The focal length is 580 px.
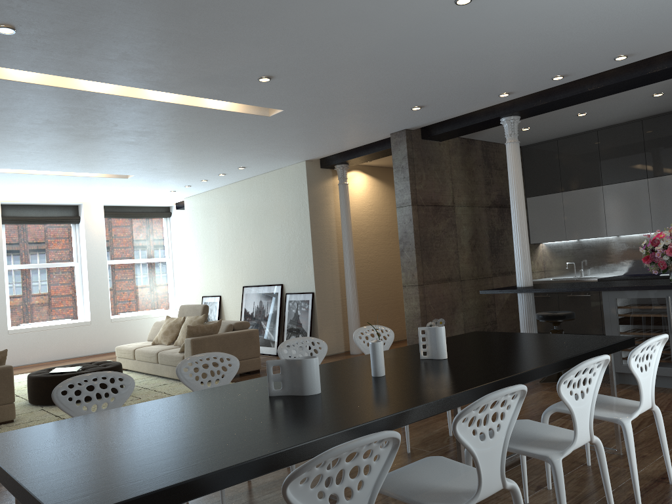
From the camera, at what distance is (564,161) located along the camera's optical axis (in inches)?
337

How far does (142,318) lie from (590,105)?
9.33 m

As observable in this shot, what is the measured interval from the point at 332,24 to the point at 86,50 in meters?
1.77

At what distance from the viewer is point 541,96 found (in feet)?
20.5

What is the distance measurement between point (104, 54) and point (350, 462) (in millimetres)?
3739

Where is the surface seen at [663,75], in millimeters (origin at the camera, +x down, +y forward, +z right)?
(-1676, 5514, 3106)

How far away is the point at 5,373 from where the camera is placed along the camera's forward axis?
582 cm

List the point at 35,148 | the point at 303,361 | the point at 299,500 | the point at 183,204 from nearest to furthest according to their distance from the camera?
the point at 299,500, the point at 303,361, the point at 35,148, the point at 183,204

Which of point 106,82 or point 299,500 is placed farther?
point 106,82

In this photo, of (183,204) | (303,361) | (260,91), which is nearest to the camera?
(303,361)

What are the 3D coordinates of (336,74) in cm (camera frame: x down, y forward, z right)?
(-155, 508, 0)

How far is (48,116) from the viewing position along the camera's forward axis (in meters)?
5.65

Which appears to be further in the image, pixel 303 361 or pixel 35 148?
pixel 35 148

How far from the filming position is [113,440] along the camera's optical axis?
83.9 inches

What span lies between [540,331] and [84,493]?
7.84m

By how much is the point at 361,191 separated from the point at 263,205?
1.65 meters

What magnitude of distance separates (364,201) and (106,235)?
5847mm

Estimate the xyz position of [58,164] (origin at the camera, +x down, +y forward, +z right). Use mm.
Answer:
(-1176, 7813, -3722)

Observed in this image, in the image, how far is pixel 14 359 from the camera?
34.5ft

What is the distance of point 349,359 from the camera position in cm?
363

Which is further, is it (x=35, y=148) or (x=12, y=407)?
(x=35, y=148)

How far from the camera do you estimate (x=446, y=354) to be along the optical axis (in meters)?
3.36

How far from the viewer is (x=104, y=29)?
3.85m
